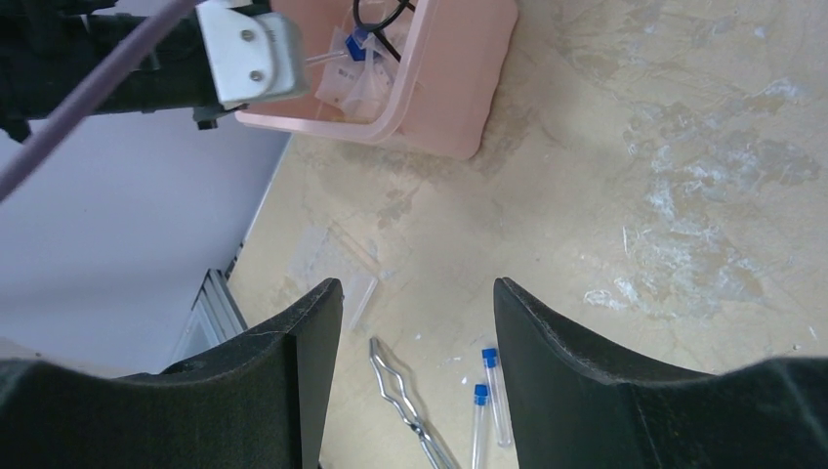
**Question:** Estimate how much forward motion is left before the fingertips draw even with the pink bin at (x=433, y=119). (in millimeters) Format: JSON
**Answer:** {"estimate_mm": 223}

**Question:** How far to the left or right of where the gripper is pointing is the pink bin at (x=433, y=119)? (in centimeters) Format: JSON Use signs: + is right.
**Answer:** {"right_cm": 1.1}

